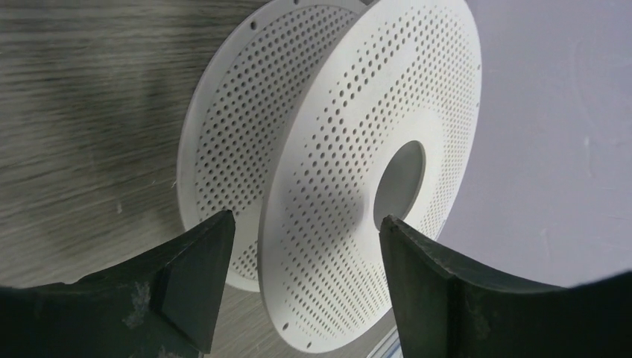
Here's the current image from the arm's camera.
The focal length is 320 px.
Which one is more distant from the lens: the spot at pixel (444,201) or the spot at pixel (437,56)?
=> spot at pixel (444,201)
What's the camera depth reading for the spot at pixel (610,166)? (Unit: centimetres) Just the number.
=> 29.1
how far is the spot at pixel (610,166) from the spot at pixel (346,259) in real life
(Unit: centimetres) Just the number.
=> 29.3
